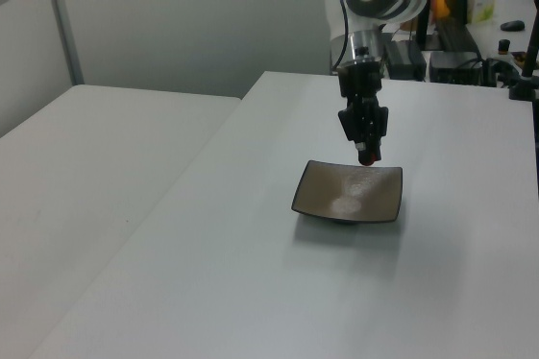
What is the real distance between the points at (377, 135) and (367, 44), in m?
0.17
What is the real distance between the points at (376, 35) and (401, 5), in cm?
10.4
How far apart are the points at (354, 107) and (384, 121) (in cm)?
9.3
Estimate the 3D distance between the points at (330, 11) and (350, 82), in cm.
13.2
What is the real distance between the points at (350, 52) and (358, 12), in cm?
9.5
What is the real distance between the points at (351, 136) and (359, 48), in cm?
15.5
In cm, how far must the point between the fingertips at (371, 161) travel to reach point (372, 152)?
2.4
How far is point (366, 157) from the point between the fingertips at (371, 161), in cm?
2.7
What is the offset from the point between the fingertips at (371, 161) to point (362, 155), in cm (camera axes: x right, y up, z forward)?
-2.1, 0.8, -2.1
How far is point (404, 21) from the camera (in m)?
1.03
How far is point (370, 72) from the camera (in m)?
1.05
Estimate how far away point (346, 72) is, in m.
1.06
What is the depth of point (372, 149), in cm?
111.3
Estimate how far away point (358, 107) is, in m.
1.06
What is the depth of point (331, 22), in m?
1.07
